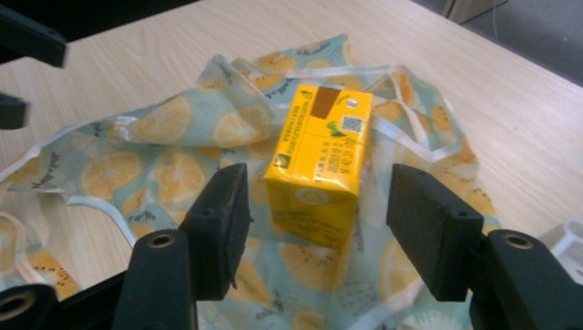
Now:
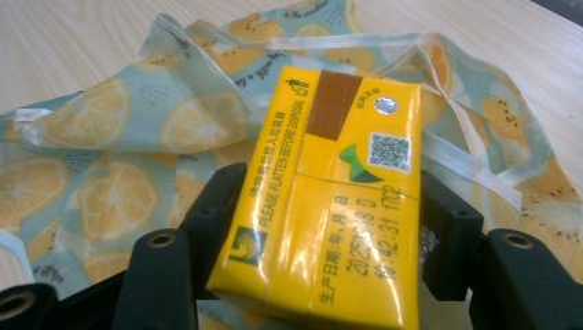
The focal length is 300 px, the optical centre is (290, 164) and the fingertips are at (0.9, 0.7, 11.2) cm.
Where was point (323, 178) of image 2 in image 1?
[317, 134]
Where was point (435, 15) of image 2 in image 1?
[415, 53]
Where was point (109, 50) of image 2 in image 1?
[166, 77]
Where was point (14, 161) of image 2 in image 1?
[104, 154]
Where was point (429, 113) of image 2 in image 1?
[394, 114]
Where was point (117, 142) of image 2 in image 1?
[182, 138]
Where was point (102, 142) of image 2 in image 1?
[172, 138]
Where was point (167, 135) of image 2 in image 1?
[216, 134]
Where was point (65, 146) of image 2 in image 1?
[146, 141]
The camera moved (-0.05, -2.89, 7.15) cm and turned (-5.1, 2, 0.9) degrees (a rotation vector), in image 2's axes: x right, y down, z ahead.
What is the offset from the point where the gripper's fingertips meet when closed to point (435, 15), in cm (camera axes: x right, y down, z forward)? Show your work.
Match in image 1: (415, 53)
Lens distortion: small
Without the rotation = (415, 53) rotated by (5.1, -2, -0.9) degrees = (405, 21)
Disparity in x = 405 - 435 = -30 px
Pixels from centre = 405 - 290 = 115 px
Depth = (focal length * move right - pixels from centre * move ahead) / disparity = (300 * (-0.05) - 115 * 7.15) / (-30) = (-15 - 822.25) / (-30) = -837.25 / (-30) = 27.9 cm
Right of the camera ~ 13.6 cm
Down from the camera ~ -14.0 cm
From the fingertips = (right, down, depth) - fingertips = (13.6, -14.0, 27.9) - (0.9, 0.7, 11.2) = (12.7, -14.7, 16.7) cm
Between the fingers? no
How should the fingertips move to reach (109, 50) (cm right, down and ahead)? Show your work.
Match in image 1: (166, 77)
Lens distortion: small
Without the rotation = (166, 77) rotated by (5.1, -2, -0.9) degrees = (148, 48)
Disparity in x = 148 - 109 = 39 px
Pixels from centre = 148 - 290 = -142 px
Depth = (focal length * move right - pixels from centre * move ahead) / disparity = (300 * (-0.05) - (-142) * 7.15) / 39 = (-15 - (-1015.3)) / 39 = 1000.3 / 39 = 25.6 cm
Right of the camera ~ -15.7 cm
Down from the camera ~ -9.9 cm
From the fingertips = (right, down, depth) - fingertips = (-15.7, -9.9, 25.6) - (0.9, 0.7, 11.2) = (-16.6, -10.6, 14.4) cm
Between the fingers? no
